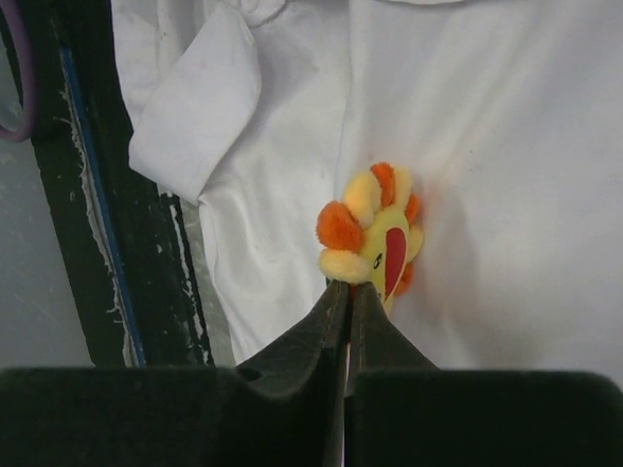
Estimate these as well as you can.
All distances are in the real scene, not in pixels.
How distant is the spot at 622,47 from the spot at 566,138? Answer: Around 3.1 cm.
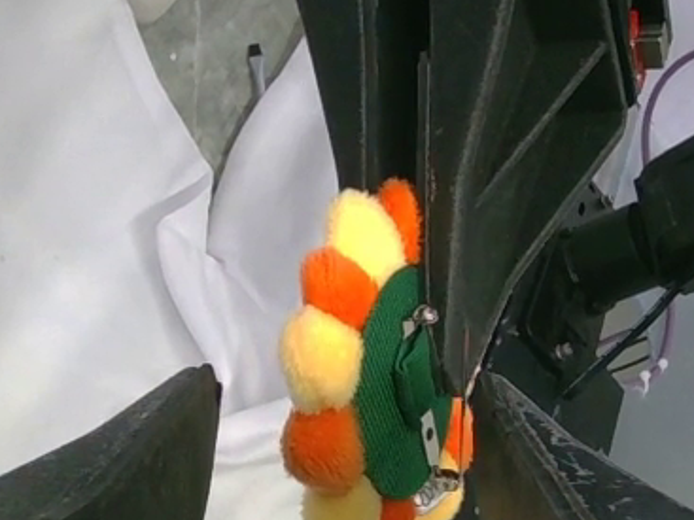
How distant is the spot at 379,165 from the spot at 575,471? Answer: Around 8.1 cm.
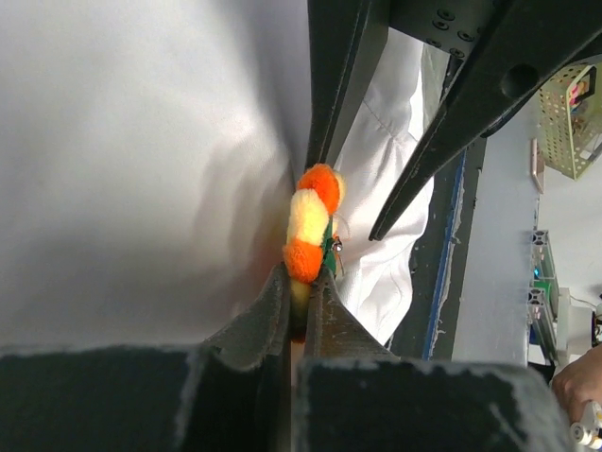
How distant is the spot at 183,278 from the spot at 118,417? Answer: Around 10.4 cm.
